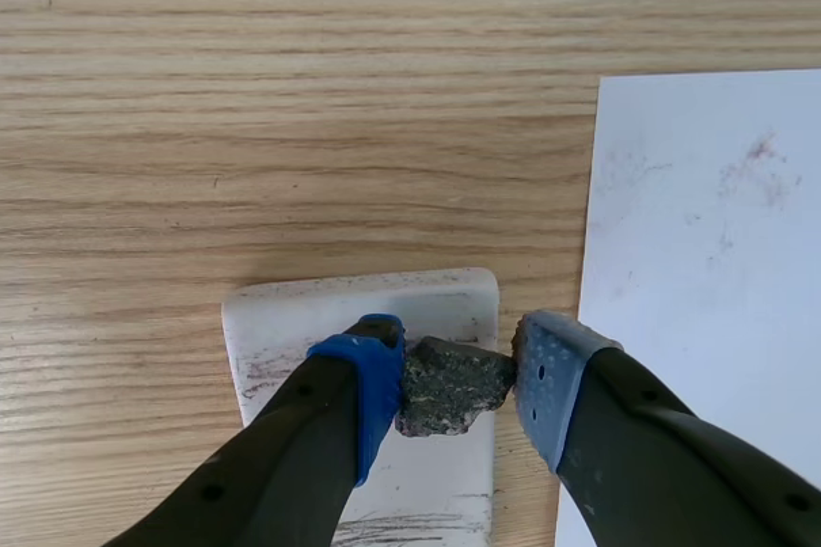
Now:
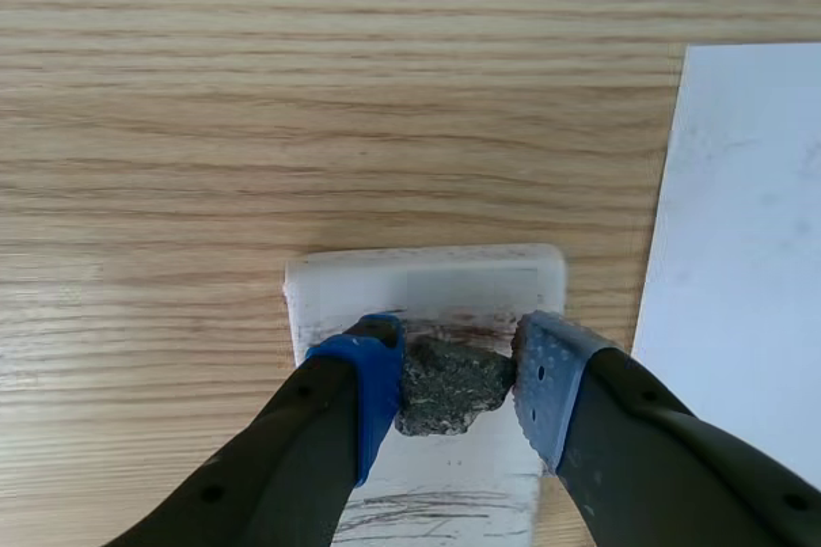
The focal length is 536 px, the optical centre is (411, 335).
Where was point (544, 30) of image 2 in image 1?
[464, 65]
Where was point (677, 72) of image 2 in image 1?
[593, 101]
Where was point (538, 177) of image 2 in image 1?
[468, 204]
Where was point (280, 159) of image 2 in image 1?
[213, 195]
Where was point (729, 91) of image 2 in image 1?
[644, 118]
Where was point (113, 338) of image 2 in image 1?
[52, 377]
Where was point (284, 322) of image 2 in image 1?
[224, 354]
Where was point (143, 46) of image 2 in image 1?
[68, 89]
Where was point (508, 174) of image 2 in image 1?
[439, 202]
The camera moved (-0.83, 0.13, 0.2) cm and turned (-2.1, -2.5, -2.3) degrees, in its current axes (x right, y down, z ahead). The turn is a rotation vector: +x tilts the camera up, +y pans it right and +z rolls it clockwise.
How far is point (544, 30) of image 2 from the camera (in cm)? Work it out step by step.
Same point in image 1: (464, 65)
Lens distortion: small
Corrected for the turn = (464, 65) rotated by (2.1, 2.5, 2.3) degrees = (500, 41)
Shift in x = 500 - 544 = -44 px
Pixels from centre = 500 - 411 = 89 px
Depth = (focal length * move right - pixels from centre * move ahead) / shift = (536 * (-0.83) - 89 * 0.2) / (-44) = (-444.88 - 17.8) / (-44) = -462.68 / (-44) = 10.5 cm
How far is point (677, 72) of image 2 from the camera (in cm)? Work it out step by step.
Same point in image 1: (593, 101)
Lens distortion: small
Corrected for the turn = (593, 101) rotated by (2.1, 2.5, 2.3) degrees = (633, 81)
Shift in x = 633 - 677 = -44 px
Pixels from centre = 633 - 411 = 222 px
Depth = (focal length * move right - pixels from centre * move ahead) / shift = (536 * (-0.83) - 222 * 0.2) / (-44) = (-444.88 - 44.4) / (-44) = -489.28 / (-44) = 11.1 cm
